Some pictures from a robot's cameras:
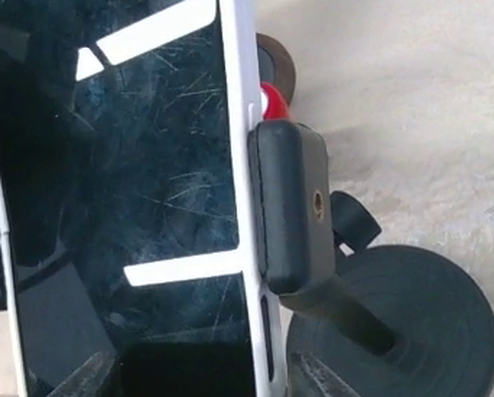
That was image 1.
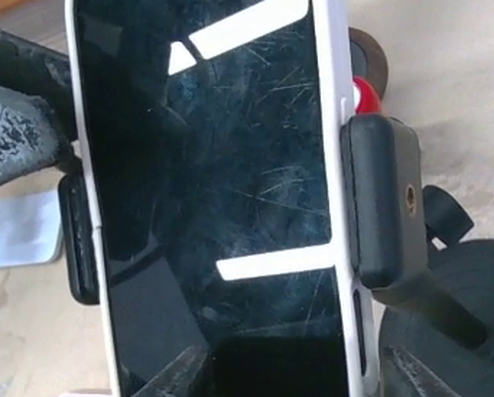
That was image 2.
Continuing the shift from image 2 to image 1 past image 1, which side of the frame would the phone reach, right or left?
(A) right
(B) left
B

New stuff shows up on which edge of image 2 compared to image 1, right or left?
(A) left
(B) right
A

